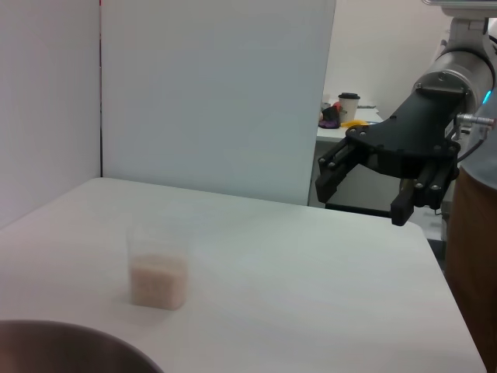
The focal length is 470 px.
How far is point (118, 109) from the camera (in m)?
0.858
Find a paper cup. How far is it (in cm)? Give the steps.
Pixel: (349, 106)
Edges: (349, 92), (349, 120)
Span in the image = 120 - 92 = 28 px
Real span: about 11.5 cm
Depth = focal length * real span / span in the image = 470 * 11.5 / 28 = 193.0 cm
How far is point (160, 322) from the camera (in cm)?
47.4
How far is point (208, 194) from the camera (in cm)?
84.7
